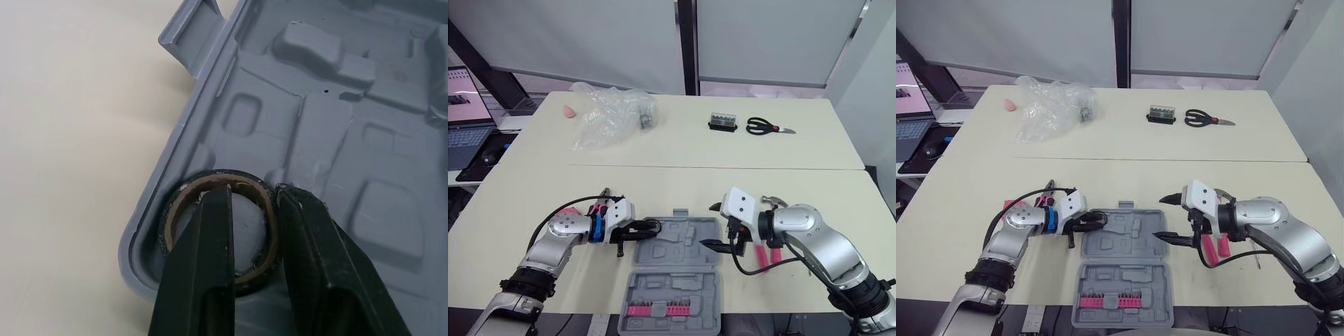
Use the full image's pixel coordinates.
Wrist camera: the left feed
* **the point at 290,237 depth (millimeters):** 80
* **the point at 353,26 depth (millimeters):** 154
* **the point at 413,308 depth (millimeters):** 96
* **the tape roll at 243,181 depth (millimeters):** 100
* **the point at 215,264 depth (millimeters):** 61
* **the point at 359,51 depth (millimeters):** 146
